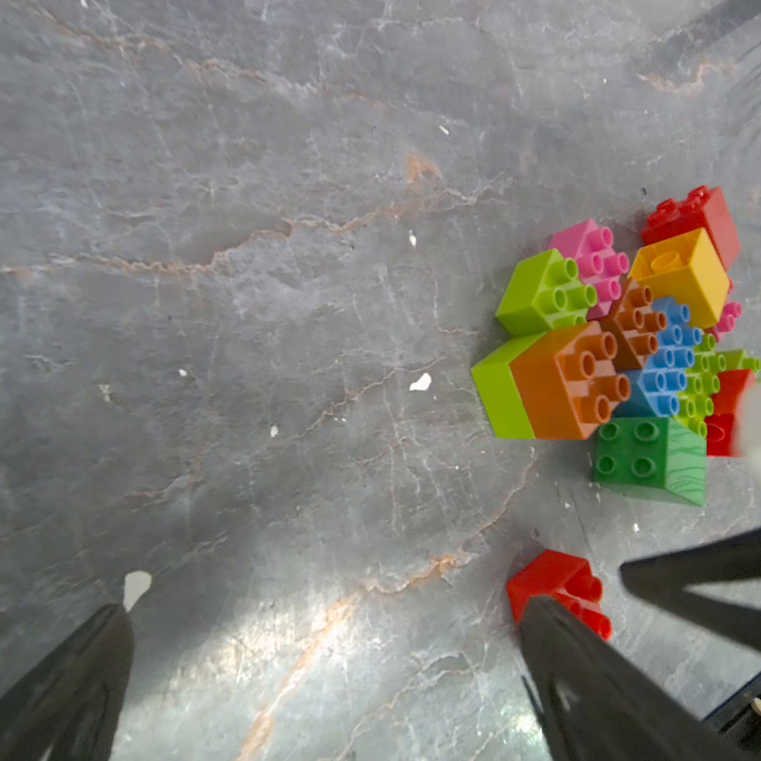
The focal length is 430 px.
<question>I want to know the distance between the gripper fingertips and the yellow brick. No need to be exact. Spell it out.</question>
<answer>Twenty-six centimetres.</answer>
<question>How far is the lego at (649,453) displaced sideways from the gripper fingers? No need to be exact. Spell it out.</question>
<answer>Fifteen centimetres right.</answer>
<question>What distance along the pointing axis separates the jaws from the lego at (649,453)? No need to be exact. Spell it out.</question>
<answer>Ten centimetres.</answer>
